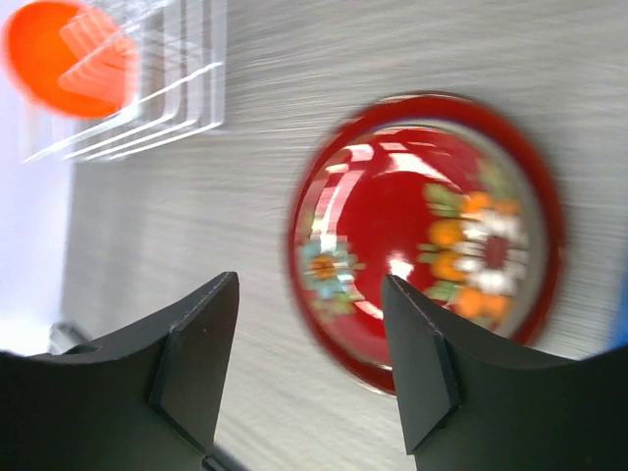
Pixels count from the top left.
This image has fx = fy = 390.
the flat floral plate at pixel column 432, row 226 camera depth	24.4 cm
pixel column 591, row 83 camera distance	20.7 cm
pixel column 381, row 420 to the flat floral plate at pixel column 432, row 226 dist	15.1 cm
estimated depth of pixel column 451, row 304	23.2 cm
